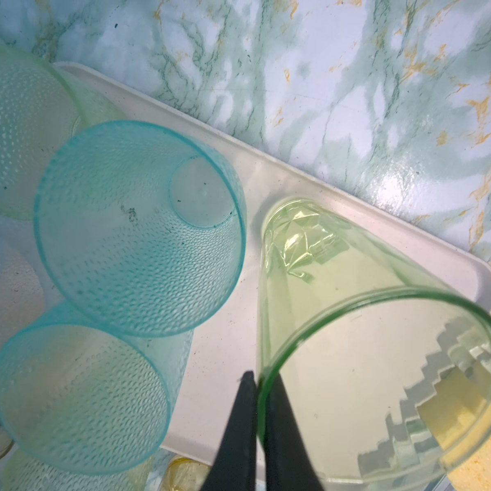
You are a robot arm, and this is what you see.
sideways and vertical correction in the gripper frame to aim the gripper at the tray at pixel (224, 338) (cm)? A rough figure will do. It's 3 cm left and 10 cm down in the gripper's frame.
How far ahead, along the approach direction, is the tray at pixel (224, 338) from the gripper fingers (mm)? About 116 mm, forward only.
